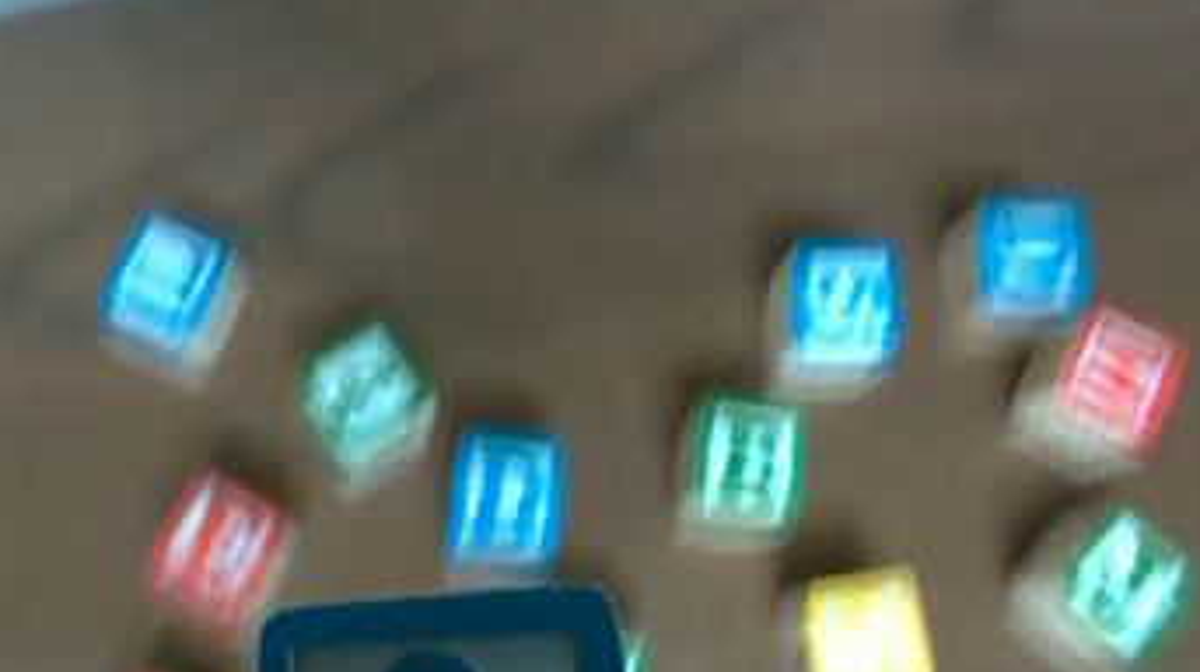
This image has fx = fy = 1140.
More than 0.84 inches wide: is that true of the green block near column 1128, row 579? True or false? True.
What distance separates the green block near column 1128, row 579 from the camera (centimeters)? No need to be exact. Estimated at 31 centimeters.
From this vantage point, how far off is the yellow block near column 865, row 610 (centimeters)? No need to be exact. Around 31 centimeters.
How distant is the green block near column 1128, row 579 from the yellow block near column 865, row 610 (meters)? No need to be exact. approx 0.07 meters
